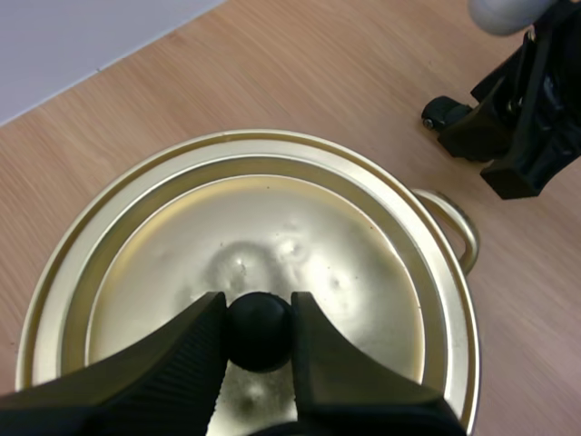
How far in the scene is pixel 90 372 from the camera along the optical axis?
6.8 cm

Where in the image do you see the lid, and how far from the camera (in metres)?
[300, 236], 0.166 metres

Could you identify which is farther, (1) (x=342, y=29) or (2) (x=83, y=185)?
(1) (x=342, y=29)

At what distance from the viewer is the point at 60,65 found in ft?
0.96

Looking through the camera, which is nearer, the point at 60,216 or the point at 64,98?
the point at 60,216

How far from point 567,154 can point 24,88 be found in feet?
1.23

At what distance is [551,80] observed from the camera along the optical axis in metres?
0.16

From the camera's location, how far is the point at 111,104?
297mm

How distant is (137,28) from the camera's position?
0.31 m

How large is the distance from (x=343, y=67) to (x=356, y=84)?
2.1cm

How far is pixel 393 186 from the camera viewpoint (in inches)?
6.27

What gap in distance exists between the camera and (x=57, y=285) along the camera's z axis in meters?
0.14

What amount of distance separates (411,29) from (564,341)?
0.29 meters

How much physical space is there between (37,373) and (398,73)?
0.32 m

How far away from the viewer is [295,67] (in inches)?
12.40

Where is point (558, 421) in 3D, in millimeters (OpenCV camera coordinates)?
(163, 127, 218)

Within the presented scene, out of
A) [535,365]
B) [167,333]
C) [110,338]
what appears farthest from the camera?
[535,365]

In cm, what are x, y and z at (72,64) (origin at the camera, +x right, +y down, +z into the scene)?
(-19.1, -13.0, 29.7)
